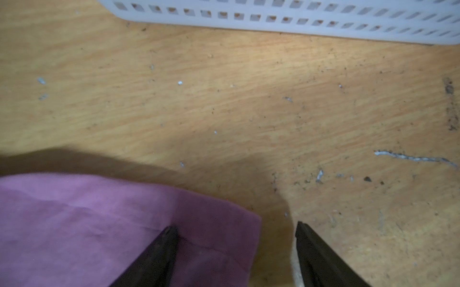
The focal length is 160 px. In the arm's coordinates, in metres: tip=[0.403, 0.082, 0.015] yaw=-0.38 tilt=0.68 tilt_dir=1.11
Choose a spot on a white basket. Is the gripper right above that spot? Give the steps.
White basket: pixel (417, 21)
Where the gripper would land: (232, 232)
Error right in the image ≈ 0.120 m
Error up in the image ≈ 0.125 m
Image right, in the arm's axes = (cos(yaw), sin(yaw)) = (cos(-0.38), sin(-0.38)) = (0.929, -0.371)
Image up, in the arm's axes = (-sin(yaw), cos(yaw)) = (0.371, 0.929)
Move = error right × image right + error up × image up = 0.120 × (0.929, -0.371) + 0.125 × (0.371, 0.929) = (0.158, 0.072) m
New position = tip + move = (0.403, 0.082) + (0.158, 0.072) = (0.561, 0.154) m
Length of the move = √(0.158² + 0.072²) = 0.174 m
Lined up (within 0.02 m)? 0.174 ≥ 0.02, so no
